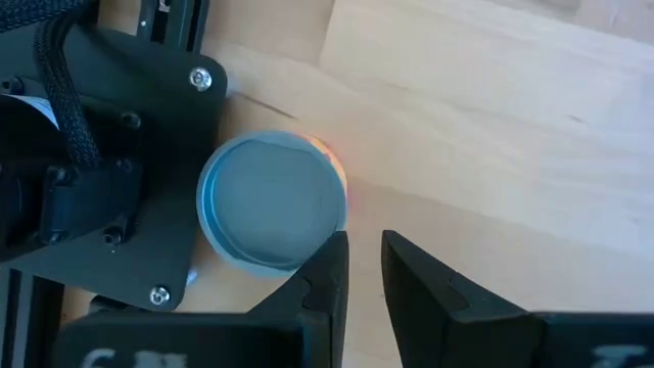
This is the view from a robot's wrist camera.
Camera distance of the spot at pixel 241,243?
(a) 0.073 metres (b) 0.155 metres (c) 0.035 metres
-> b
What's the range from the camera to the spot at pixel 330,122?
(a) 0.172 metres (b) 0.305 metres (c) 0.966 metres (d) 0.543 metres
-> a
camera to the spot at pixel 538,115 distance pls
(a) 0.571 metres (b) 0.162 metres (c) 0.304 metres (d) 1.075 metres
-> b
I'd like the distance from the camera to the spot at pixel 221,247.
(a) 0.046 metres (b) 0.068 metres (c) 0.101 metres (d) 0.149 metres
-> d
